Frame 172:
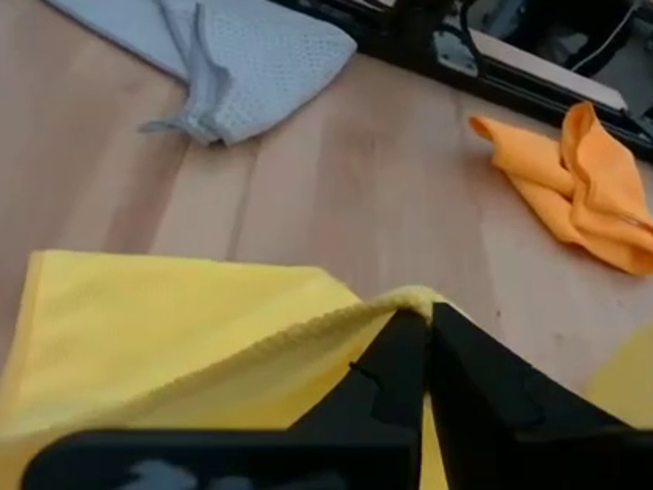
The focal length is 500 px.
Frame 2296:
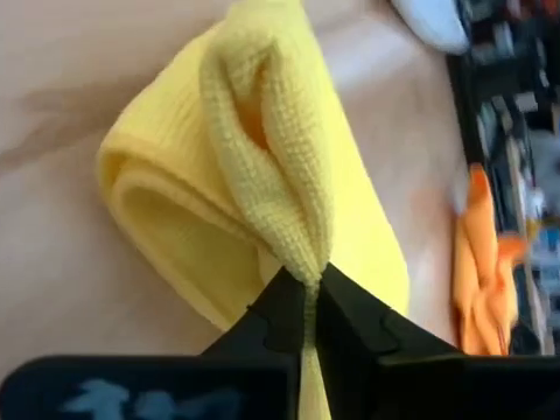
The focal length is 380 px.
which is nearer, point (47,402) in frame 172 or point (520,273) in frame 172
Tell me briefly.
The closer one is point (47,402) in frame 172.
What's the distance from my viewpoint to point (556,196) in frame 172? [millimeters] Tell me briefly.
Roughly 441 millimeters.
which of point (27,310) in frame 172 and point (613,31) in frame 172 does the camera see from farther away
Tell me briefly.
Point (613,31) in frame 172 lies farther out.
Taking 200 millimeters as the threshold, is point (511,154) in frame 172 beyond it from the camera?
yes
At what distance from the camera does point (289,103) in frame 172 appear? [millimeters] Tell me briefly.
I'd estimate 403 millimeters.
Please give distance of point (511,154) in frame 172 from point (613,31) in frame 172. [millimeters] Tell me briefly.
They're about 2266 millimeters apart.
